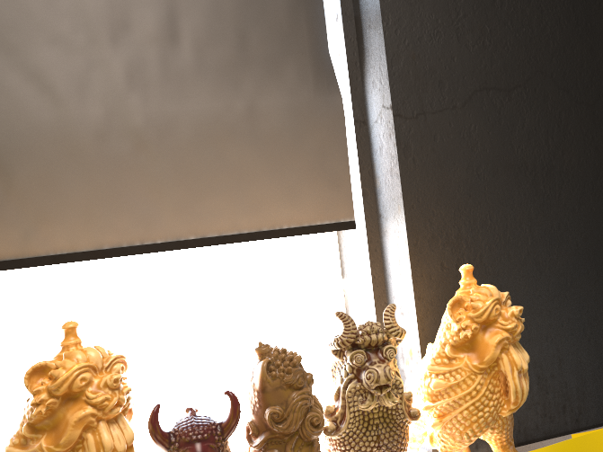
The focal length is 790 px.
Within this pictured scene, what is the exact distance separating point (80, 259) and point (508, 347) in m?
1.30

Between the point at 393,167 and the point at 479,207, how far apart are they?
0.33 m

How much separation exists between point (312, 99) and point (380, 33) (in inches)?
12.9

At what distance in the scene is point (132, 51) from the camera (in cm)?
255

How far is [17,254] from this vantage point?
2428 millimetres

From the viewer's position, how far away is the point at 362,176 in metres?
2.80

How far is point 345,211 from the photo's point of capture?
2778 millimetres

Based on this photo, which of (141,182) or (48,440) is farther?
(141,182)

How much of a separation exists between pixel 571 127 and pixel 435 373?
3.83 feet

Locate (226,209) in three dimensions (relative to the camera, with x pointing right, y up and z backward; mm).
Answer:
(-246, 55, -2638)

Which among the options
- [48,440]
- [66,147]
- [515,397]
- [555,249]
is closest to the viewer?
[48,440]

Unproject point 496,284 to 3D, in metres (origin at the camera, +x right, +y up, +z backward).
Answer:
(0.66, -0.20, -2.71)

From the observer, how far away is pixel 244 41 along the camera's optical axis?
8.78ft

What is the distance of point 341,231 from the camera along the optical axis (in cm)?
301

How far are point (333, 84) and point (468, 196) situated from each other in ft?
2.01

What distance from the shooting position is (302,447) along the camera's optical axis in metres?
2.02

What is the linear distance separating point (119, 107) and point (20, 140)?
0.32 m

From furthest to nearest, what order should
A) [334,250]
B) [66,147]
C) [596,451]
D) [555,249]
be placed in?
[334,250] > [555,249] > [66,147] > [596,451]

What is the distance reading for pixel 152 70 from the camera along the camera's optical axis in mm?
2568

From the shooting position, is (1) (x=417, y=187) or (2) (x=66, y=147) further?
(1) (x=417, y=187)

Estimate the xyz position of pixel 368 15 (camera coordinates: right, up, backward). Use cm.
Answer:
(23, 73, -270)

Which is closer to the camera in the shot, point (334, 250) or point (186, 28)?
point (186, 28)

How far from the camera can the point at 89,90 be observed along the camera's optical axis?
2499mm
